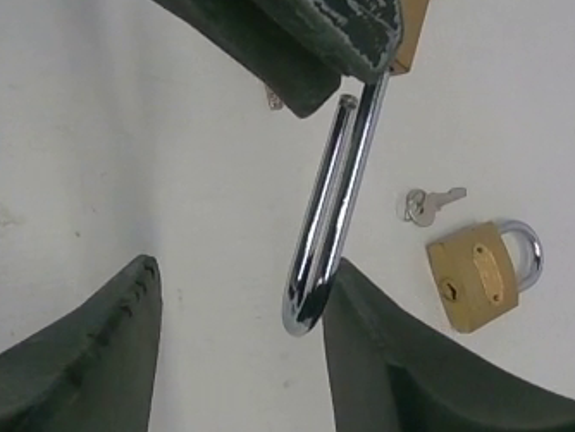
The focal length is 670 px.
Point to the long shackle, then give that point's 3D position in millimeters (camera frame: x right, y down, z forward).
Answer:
[336, 197], at (9, -4, 132)

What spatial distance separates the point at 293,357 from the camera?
0.998 ft

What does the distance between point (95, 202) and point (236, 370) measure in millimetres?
93

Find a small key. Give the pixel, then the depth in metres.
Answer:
[432, 202], 0.358 metres

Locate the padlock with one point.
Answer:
(408, 16)

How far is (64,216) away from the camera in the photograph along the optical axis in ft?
0.852

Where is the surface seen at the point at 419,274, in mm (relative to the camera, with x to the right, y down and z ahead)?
(67, 30, 348)

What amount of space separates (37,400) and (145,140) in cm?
22.0

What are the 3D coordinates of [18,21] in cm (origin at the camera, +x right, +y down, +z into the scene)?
(-10.8, -7.8, 26.0)

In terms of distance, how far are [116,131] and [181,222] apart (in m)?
0.047

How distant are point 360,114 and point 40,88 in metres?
0.176

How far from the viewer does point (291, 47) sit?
4.91 inches

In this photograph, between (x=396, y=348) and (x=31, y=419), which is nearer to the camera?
(x=31, y=419)

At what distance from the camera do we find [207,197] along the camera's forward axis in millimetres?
293

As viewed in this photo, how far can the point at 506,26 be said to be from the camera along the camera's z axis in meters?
0.410

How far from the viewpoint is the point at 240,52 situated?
12.5cm

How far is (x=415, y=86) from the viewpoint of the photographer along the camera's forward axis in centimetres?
36.5

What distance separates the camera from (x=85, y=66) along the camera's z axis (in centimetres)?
27.2

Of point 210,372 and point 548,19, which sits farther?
point 548,19

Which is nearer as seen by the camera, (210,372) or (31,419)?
(31,419)
